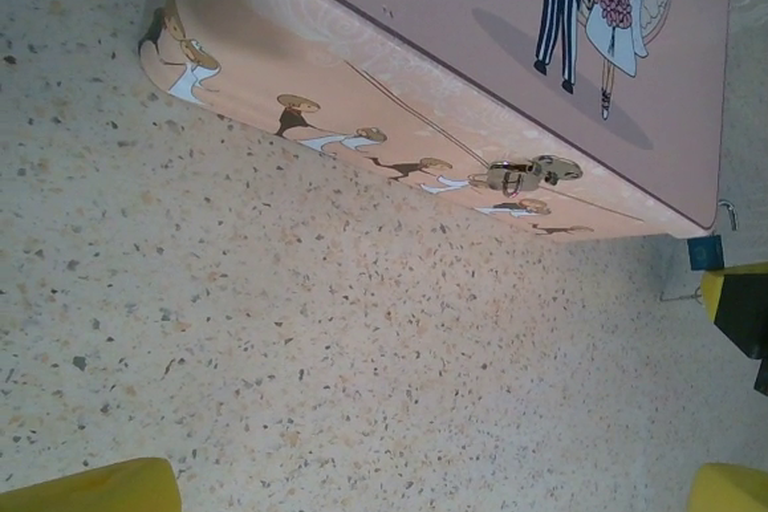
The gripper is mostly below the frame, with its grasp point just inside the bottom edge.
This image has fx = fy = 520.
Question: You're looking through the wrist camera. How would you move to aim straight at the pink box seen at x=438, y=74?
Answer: 0.1 cm right, 6.4 cm up

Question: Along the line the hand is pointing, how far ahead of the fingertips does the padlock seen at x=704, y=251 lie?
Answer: 27.9 cm

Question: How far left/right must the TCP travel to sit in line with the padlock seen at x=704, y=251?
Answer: 19.5 cm right

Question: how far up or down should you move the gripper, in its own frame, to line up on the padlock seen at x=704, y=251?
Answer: 6.5 cm down

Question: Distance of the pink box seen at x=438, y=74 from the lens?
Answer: 13.3 cm

